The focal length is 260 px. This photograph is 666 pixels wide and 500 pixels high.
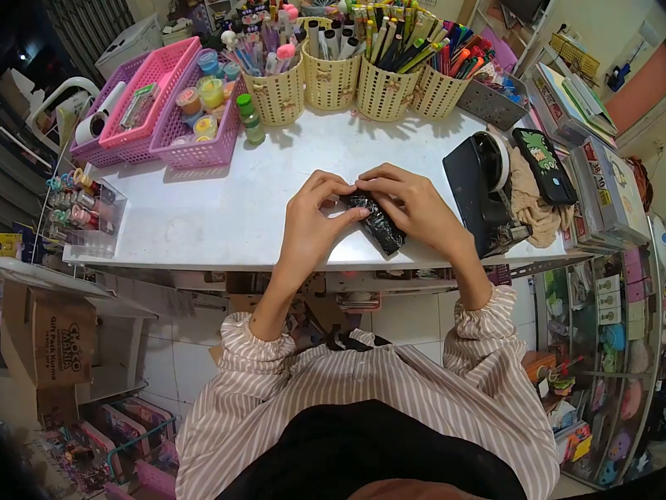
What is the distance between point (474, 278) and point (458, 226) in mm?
66

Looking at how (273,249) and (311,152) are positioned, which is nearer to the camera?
(273,249)

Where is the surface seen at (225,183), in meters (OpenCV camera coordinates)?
(-0.152, -0.093, 0.331)

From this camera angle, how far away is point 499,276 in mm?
775

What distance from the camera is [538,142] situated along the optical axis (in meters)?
0.318

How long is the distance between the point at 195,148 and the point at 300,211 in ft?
0.582

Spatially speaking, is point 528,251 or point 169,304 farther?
point 169,304

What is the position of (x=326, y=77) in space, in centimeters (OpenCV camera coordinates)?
(-1.2, -23.3, 29.1)

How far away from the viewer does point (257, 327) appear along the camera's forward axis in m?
0.295

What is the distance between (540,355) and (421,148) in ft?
6.166

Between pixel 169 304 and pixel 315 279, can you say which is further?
pixel 169 304

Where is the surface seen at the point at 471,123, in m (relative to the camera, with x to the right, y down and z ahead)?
(0.246, -0.227, 0.371)

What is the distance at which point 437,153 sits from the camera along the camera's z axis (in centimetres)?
34.8

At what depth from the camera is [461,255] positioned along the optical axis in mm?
261

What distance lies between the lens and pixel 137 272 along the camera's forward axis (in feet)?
2.001

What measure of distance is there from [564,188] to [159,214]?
25.08 inches

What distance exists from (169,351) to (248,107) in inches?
57.65

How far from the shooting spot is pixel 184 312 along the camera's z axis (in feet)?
2.732

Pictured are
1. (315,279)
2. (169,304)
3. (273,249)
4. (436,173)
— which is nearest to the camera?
(273,249)

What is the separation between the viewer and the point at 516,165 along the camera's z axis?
0.309 metres

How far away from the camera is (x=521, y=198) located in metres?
0.309

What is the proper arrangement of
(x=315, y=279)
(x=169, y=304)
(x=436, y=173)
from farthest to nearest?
(x=169, y=304) > (x=315, y=279) > (x=436, y=173)

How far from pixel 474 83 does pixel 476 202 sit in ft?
0.713
